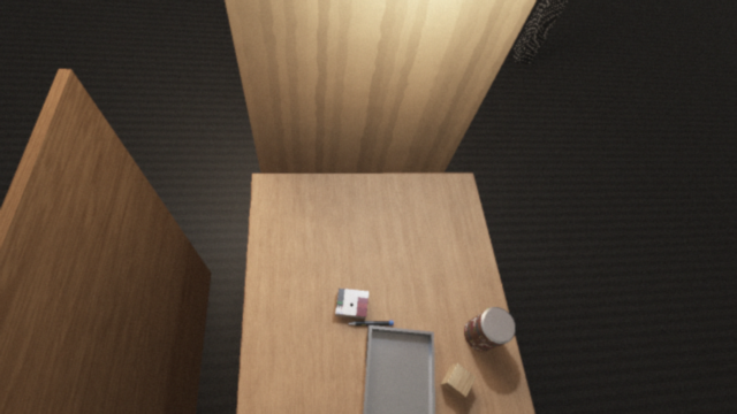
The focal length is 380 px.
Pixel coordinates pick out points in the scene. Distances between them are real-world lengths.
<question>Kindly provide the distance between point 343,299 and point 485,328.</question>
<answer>0.303 m</answer>
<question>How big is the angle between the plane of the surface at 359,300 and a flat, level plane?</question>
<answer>1°</answer>
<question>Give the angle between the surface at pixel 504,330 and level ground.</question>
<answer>0°</answer>
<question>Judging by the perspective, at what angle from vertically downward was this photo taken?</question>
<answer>30°</answer>
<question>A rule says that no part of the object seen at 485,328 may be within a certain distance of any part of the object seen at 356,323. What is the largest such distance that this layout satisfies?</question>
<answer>0.162 m</answer>
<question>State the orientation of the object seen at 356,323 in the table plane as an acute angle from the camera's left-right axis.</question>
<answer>3°</answer>
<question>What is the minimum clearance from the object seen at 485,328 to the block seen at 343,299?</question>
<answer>0.226 m</answer>
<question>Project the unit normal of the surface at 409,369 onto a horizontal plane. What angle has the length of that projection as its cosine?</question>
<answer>90°</answer>
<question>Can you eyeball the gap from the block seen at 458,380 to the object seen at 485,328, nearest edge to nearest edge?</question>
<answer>0.060 m</answer>
